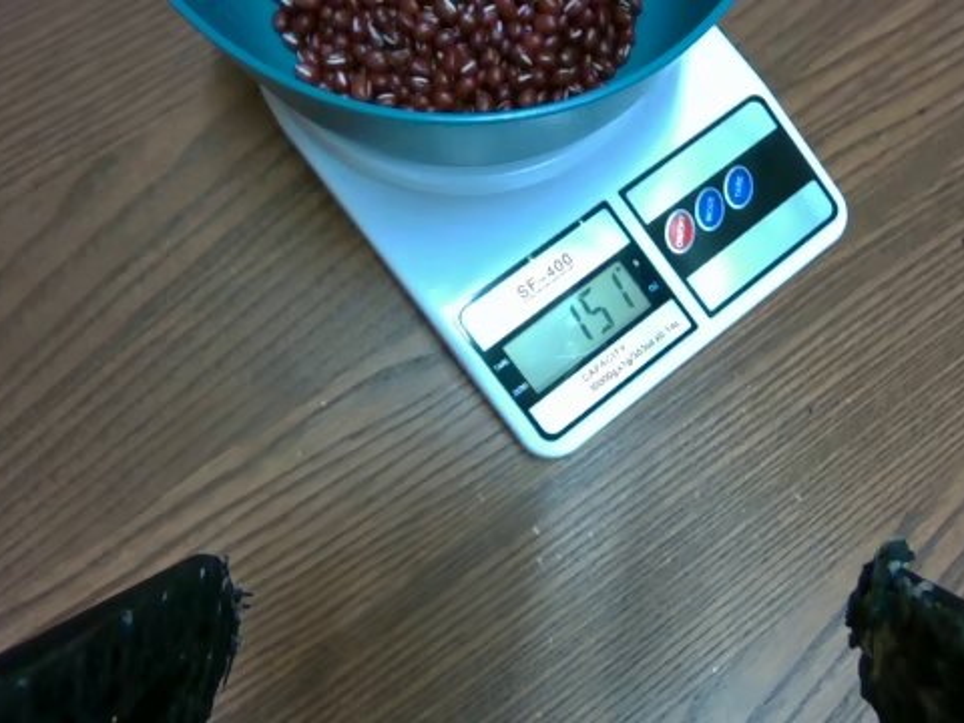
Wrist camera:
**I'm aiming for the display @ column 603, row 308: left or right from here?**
Right

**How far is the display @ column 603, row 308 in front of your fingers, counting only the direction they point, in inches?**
Approximately 5.6 inches

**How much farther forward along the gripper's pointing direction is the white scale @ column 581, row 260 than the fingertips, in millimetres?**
Approximately 149 millimetres

